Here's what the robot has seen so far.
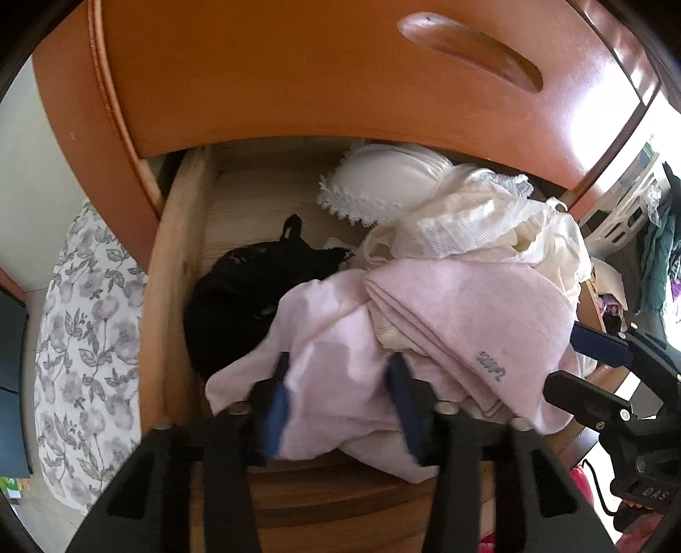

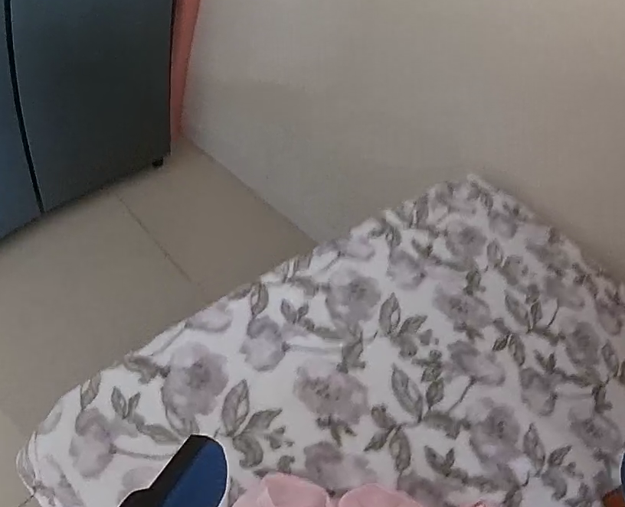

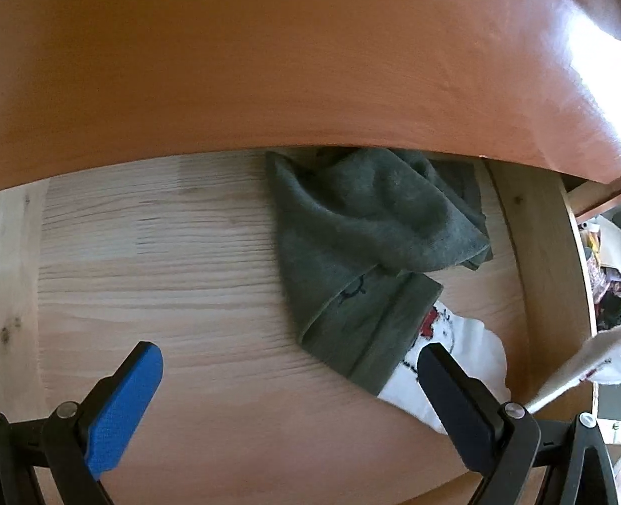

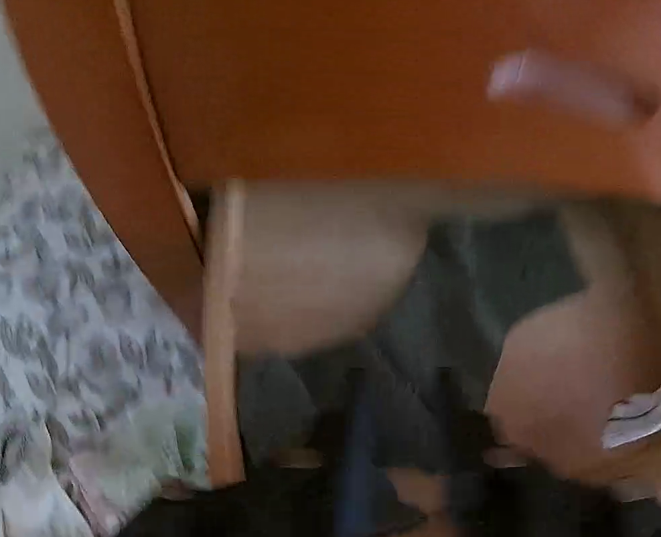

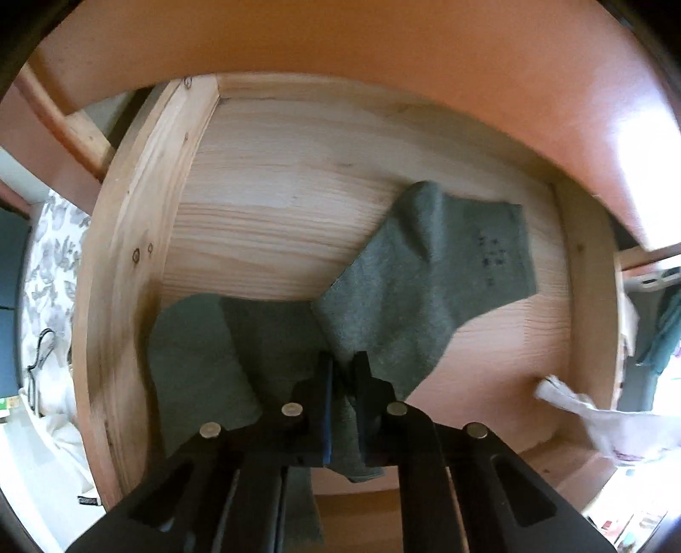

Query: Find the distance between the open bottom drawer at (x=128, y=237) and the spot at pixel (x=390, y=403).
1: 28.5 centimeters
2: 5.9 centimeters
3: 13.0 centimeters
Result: 3: 13.0 centimeters
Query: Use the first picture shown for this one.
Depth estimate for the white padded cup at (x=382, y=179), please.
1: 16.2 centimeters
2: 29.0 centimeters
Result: 1: 16.2 centimeters
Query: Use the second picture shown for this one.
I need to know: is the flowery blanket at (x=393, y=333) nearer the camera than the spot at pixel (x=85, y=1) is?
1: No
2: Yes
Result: 2: Yes
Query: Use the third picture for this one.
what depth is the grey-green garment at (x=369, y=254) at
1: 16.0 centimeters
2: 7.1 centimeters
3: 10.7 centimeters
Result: 1: 16.0 centimeters
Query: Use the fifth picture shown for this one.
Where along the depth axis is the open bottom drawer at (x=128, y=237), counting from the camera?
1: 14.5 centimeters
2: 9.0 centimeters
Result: 2: 9.0 centimeters
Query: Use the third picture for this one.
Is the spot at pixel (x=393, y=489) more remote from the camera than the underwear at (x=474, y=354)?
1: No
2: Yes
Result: 1: No
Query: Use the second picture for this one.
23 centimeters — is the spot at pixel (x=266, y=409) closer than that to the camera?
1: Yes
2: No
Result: 2: No
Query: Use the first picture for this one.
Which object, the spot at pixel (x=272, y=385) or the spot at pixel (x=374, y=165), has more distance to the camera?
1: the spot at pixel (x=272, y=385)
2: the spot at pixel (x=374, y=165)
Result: 2: the spot at pixel (x=374, y=165)
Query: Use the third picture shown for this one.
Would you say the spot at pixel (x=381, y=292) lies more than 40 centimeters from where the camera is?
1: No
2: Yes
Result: 1: No
